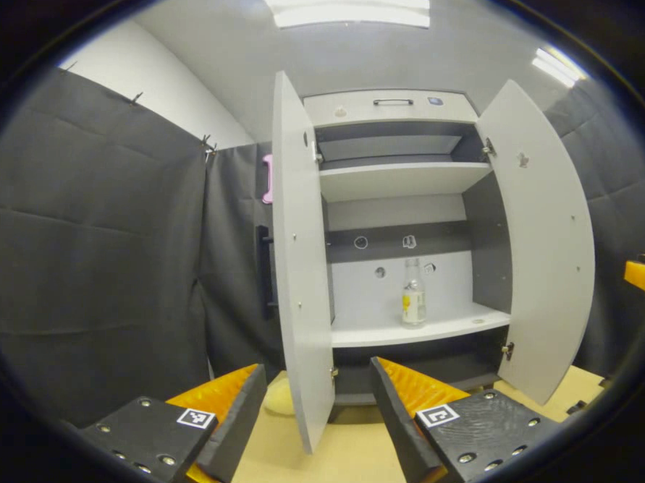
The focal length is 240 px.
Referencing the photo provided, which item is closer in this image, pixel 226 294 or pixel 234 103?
pixel 226 294

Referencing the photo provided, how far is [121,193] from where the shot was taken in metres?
0.654

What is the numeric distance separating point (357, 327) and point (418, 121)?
701 mm

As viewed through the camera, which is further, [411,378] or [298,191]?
[298,191]

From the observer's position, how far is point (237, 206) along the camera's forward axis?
1143 millimetres

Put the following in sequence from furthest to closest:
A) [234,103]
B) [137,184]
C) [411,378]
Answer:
[234,103], [137,184], [411,378]

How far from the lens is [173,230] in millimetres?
930

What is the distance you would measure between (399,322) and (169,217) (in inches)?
42.43

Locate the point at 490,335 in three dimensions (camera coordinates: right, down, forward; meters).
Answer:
(0.525, 0.324, 0.518)

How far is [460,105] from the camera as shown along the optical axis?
504mm

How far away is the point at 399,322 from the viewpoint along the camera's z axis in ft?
2.049

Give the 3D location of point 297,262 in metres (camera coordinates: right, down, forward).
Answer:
(-0.035, 0.033, 0.315)

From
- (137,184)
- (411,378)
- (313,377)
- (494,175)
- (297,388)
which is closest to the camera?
(411,378)

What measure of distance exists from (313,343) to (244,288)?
2.558 feet

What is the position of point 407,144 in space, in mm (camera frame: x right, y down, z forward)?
(288, -375, 684)

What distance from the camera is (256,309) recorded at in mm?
1007

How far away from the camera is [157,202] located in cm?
85.6

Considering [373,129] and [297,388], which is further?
[373,129]

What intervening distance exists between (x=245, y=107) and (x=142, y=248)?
8.568 feet

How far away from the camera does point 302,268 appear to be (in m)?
0.335

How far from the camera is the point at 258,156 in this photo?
4.043 feet

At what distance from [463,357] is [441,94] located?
1002mm

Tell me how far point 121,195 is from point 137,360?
746mm
